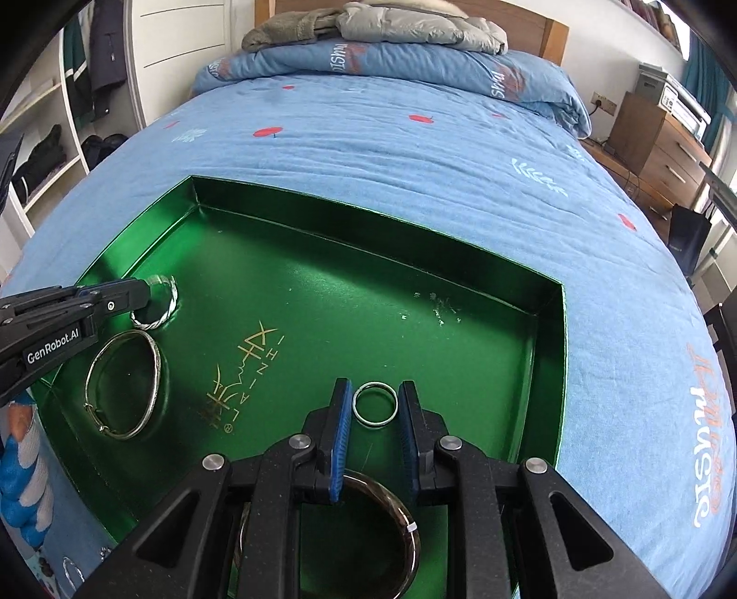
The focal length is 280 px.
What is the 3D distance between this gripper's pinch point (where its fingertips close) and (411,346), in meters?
0.034

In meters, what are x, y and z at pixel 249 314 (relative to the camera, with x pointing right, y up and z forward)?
(-0.072, 0.000, 0.152)

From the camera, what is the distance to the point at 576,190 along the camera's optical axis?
1.069ft

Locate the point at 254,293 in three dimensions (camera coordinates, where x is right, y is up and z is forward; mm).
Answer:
(-73, 13, 161)

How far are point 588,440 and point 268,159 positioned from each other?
38.2 cm

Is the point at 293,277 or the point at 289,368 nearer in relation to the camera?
the point at 289,368

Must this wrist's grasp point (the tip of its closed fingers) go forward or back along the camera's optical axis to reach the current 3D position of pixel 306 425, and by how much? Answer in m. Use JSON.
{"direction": "back", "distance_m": 0.042}

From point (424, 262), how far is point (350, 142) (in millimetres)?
232

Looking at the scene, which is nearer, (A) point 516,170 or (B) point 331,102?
(A) point 516,170

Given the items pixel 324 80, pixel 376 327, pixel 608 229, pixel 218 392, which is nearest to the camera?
pixel 218 392

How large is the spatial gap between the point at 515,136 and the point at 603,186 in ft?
0.688

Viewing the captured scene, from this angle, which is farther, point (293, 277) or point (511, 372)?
point (293, 277)

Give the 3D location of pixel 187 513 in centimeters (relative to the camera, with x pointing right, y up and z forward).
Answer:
(-4.5, -4.8, 4.4)

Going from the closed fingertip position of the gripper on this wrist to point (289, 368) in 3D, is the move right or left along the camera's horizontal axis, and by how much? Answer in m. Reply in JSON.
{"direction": "left", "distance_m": 0.044}

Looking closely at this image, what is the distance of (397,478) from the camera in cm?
10.9

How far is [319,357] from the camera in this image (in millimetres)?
141

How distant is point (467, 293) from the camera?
0.170 meters

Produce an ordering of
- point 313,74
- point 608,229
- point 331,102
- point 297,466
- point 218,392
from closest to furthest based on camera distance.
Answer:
point 297,466, point 218,392, point 608,229, point 331,102, point 313,74

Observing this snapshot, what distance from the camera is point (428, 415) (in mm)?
93

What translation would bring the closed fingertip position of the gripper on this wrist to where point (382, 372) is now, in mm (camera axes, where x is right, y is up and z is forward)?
(3, 8, 11)

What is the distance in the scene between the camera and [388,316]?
0.520 feet

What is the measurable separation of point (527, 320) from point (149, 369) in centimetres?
23.0

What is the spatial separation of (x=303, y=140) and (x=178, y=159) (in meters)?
0.191

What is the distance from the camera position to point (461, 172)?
28.5 centimetres

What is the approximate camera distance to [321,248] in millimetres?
184

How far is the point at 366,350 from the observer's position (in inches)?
5.74

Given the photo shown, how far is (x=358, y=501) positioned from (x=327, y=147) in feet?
1.121
